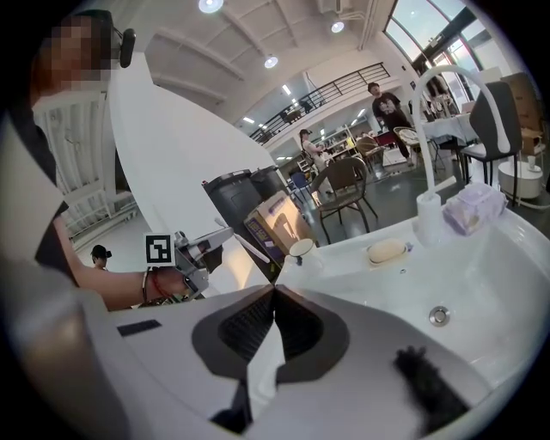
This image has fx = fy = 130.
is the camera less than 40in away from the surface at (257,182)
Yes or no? No
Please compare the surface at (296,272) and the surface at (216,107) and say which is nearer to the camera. The surface at (296,272)
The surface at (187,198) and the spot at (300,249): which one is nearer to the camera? The spot at (300,249)
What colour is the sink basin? White
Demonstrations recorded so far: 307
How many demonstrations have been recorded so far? 307 demonstrations
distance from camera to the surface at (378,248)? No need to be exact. Approximately 11in
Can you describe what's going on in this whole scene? A gripper is held over a bathroom-style sink inside a large, bright hall with a high ceiling. Chairs, tables and a few people are in the background, and someone stands close by on the left wearing a device on their wrist or hand. A railing runs along an upper level at the back.
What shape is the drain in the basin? The drain is round.
